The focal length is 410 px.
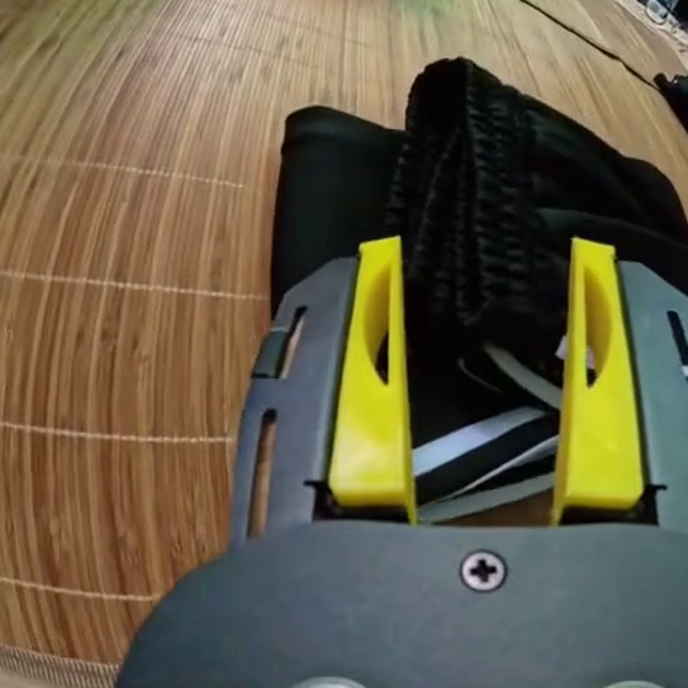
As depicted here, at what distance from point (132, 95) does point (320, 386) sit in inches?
10.60

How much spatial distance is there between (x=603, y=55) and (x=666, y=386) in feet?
2.909

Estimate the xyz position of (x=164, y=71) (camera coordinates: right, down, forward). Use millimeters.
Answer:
(-145, -181, 249)

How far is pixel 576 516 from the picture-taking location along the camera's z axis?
61 millimetres

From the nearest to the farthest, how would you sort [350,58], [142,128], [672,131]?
[142,128], [350,58], [672,131]

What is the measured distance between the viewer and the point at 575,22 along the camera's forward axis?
56.6cm

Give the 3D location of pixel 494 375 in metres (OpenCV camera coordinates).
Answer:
(0.072, 0.017, 0.192)

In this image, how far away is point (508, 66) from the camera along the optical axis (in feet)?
1.322

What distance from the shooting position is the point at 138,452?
18.6 centimetres

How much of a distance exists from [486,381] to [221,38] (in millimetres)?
324

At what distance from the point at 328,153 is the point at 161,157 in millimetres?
106

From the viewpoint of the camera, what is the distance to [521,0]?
1.675 ft

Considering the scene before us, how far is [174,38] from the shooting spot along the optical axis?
260 millimetres

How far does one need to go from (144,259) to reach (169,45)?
0.182 meters

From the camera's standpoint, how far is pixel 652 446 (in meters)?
0.059

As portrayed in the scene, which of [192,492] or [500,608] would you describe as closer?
[500,608]

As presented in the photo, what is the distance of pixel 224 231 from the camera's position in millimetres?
232

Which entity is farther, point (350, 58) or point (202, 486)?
point (350, 58)

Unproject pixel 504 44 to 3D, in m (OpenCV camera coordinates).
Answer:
(0.195, -0.404, 0.422)

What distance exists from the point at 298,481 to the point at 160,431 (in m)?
0.144

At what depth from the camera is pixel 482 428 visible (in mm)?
180

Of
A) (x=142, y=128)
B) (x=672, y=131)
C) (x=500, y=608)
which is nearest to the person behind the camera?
(x=500, y=608)
